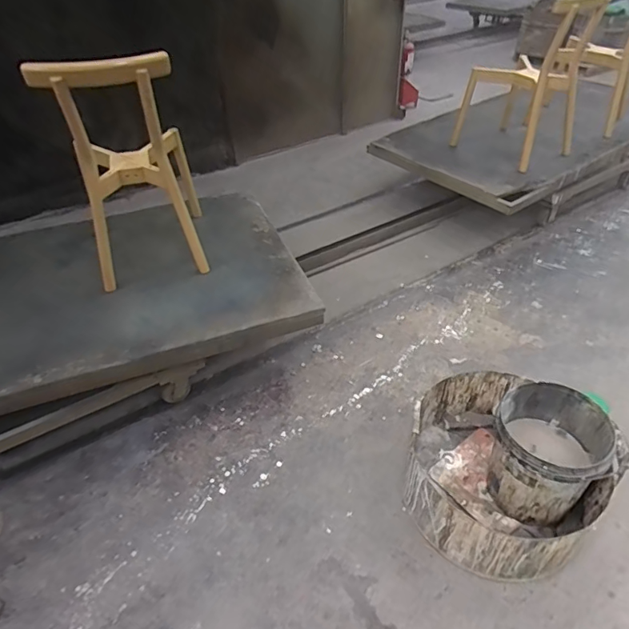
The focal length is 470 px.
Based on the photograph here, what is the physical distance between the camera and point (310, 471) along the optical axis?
1650 millimetres

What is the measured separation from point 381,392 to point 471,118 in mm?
1728

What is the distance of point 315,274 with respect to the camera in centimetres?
240.5

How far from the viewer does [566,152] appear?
2468mm

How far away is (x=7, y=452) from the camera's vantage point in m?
1.628

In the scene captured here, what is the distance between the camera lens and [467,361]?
6.531 feet

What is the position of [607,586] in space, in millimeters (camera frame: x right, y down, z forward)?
(832, 773, 1321)

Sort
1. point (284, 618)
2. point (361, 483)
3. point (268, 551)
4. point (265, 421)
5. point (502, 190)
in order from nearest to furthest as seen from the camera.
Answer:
1. point (284, 618)
2. point (268, 551)
3. point (361, 483)
4. point (265, 421)
5. point (502, 190)

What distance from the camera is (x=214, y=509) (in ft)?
5.051

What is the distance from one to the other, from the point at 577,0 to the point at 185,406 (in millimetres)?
2287

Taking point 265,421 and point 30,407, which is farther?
point 265,421

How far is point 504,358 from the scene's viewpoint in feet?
6.558

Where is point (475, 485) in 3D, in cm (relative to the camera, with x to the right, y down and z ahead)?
(53.6, 56.8, 154.6)

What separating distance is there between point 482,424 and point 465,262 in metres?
1.044

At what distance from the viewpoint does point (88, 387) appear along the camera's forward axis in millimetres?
1545

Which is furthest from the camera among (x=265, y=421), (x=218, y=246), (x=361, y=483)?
(x=218, y=246)

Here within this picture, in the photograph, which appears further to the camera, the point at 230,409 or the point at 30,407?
the point at 230,409

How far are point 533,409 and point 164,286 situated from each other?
137.9 centimetres

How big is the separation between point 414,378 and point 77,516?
1326 millimetres

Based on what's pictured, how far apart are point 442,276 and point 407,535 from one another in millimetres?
1360

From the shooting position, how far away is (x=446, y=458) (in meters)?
1.623

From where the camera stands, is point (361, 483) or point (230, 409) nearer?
point (361, 483)

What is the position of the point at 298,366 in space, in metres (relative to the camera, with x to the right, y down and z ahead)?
(-0.071, 0.227, 2.013)
